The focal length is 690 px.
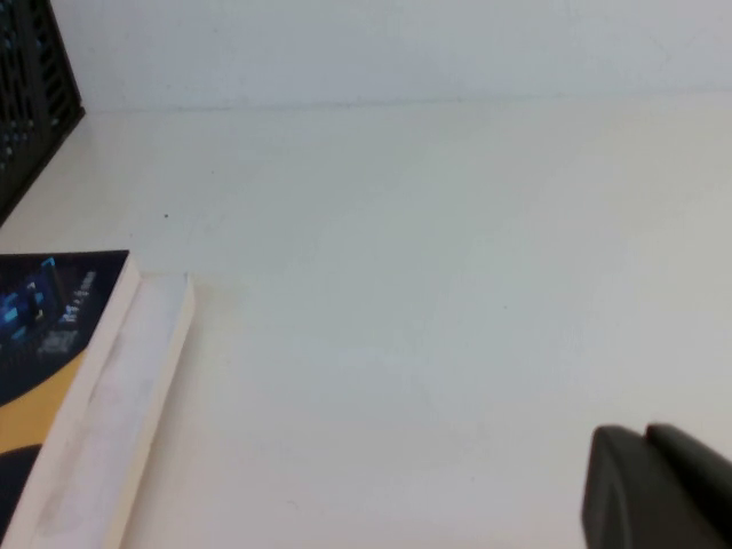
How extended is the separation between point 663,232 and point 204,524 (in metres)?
0.31

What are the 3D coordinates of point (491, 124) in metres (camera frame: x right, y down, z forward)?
(0.100, -0.130, 0.545)

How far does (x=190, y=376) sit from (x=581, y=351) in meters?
0.20

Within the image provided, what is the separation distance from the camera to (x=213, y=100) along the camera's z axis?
580mm

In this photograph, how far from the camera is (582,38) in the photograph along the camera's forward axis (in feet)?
1.78

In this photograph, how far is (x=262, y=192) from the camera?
1.573 feet

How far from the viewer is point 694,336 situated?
1.167 ft

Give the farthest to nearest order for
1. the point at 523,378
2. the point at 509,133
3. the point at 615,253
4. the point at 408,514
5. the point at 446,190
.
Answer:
the point at 509,133 → the point at 446,190 → the point at 615,253 → the point at 523,378 → the point at 408,514

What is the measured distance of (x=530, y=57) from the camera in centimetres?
55.4

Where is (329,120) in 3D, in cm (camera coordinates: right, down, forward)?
(-2.7, -13.6, 56.1)

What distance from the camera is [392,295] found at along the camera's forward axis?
1.278 ft

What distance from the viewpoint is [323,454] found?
30.7cm

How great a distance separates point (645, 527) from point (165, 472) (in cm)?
25.3

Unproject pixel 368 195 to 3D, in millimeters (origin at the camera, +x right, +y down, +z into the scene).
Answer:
(4, -65, 472)

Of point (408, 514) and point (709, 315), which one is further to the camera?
point (709, 315)

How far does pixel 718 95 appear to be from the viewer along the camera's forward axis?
0.57 m

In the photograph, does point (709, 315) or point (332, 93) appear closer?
point (709, 315)

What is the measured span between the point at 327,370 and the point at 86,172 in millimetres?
278

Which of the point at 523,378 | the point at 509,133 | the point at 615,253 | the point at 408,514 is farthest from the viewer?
the point at 509,133

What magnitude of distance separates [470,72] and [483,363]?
30.3 centimetres

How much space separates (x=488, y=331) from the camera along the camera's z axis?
1.194 ft

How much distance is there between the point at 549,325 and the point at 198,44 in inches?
14.23

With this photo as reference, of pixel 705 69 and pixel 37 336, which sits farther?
pixel 705 69
